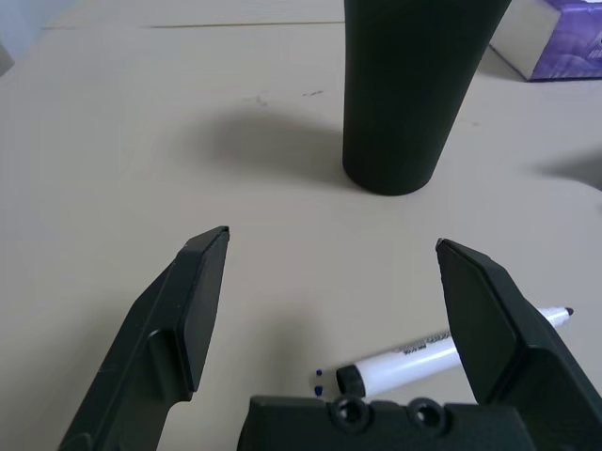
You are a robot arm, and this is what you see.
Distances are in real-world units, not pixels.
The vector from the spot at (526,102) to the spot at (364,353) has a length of 10.9 inches.
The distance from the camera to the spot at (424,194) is 9.6 inches.
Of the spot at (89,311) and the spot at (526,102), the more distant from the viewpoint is the spot at (526,102).
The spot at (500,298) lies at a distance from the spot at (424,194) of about 6.4 inches.
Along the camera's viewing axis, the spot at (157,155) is 10.8 inches out.
